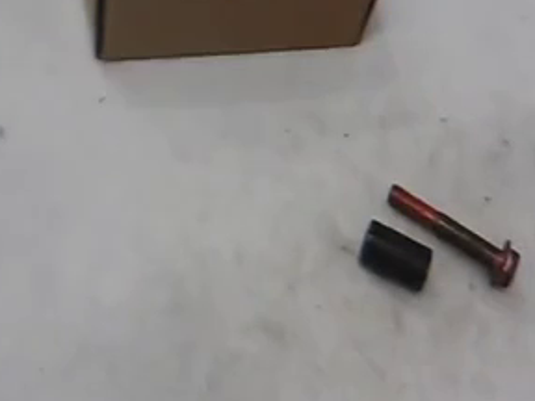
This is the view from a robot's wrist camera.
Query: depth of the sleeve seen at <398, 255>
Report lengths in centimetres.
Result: 35.7 centimetres
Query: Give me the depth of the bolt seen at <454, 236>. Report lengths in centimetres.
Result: 37.9 centimetres
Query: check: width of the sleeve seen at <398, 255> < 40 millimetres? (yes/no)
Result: yes
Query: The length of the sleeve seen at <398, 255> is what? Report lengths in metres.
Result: 0.028 metres
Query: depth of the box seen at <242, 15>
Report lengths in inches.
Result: 15.2 inches
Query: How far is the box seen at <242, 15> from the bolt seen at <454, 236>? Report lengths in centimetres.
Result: 12.8 centimetres
